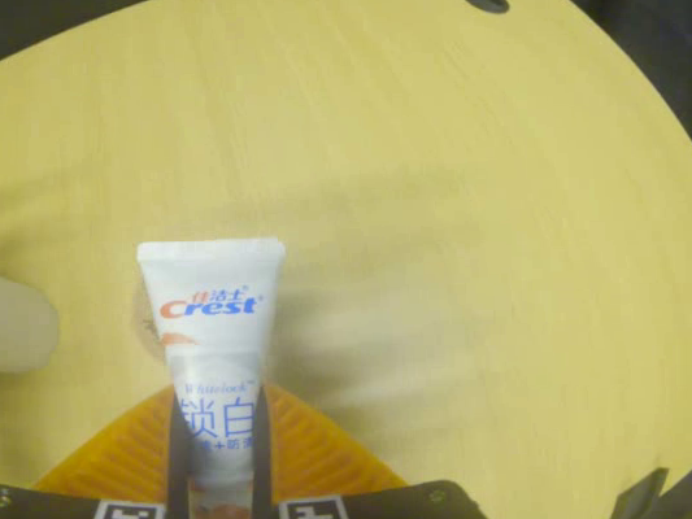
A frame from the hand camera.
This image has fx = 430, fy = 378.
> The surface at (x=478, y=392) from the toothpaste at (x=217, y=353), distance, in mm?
about 186 mm
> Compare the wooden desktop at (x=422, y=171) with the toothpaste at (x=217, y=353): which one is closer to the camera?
the toothpaste
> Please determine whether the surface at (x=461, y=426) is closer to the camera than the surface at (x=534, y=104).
yep
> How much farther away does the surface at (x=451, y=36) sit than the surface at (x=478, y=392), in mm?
about 96 mm
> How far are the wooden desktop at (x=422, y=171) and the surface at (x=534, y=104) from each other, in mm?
about 140 mm
